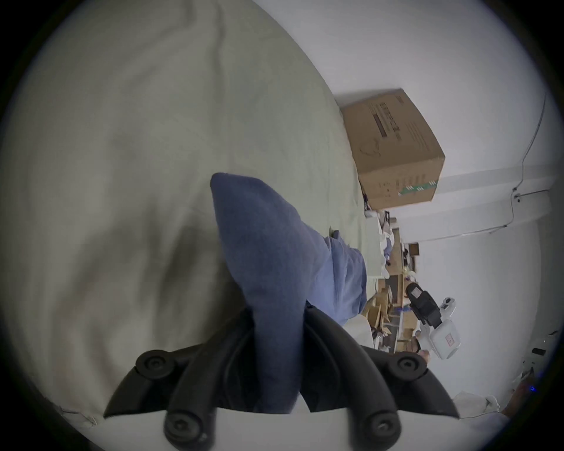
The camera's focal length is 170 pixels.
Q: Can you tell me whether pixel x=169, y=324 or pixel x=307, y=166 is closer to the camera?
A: Pixel x=169, y=324
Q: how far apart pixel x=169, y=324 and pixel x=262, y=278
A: 0.074 meters
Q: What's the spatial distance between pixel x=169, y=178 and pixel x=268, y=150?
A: 0.124 meters
